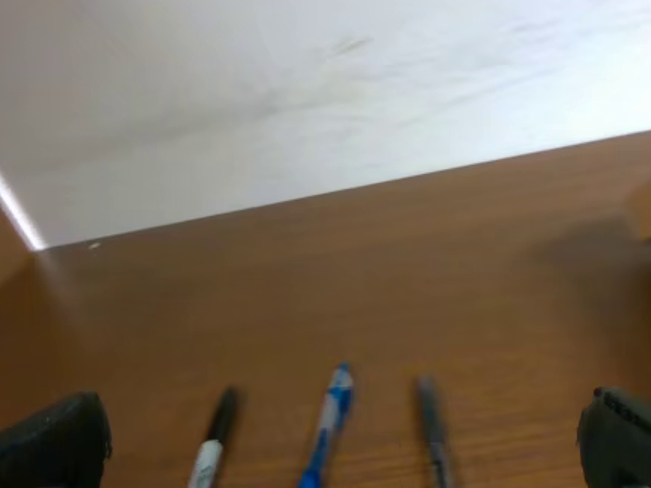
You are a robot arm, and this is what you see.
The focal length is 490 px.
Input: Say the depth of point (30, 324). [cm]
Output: Its depth is about 55.3 centimeters.
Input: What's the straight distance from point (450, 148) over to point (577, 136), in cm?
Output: They're about 15.1 centimeters apart.
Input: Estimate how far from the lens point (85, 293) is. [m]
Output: 0.584 meters from the camera.
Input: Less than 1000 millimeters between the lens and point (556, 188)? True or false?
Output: true
